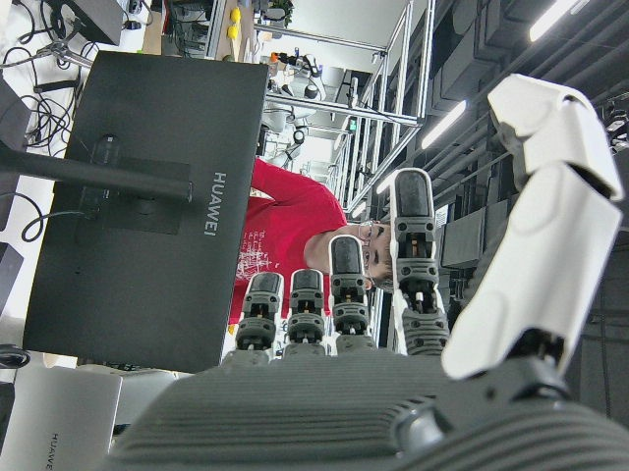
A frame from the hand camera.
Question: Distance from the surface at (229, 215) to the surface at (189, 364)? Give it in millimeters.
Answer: 238 mm

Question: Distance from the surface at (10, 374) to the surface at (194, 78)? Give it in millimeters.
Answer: 626 mm

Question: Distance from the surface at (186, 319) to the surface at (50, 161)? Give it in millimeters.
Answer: 304 mm

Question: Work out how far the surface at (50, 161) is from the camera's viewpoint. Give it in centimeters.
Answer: 66.1 cm

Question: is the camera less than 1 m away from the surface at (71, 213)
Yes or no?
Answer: Yes

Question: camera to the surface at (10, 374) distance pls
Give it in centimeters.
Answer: 81.6 cm

